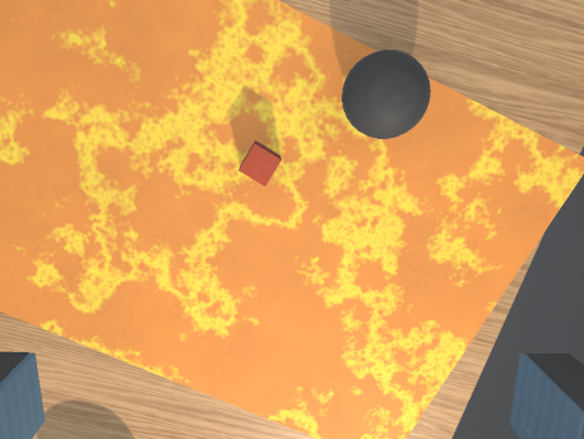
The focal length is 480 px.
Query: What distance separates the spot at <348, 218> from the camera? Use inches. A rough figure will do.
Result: 15
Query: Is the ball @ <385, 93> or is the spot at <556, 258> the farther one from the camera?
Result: spot at <556, 258>
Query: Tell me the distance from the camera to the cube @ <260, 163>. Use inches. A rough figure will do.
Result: 13
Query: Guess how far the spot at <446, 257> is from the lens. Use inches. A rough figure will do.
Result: 15
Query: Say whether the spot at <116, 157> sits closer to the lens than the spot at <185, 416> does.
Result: Yes.
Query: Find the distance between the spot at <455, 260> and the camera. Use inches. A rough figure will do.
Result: 15
